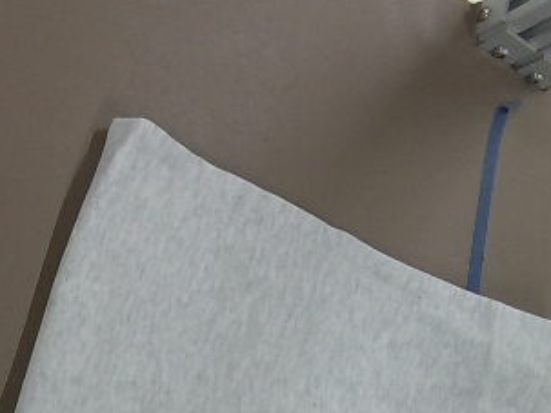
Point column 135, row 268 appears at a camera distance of 14.3 in.
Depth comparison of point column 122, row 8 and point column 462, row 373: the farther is point column 462, row 373.
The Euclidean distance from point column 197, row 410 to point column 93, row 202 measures 4.0 in.
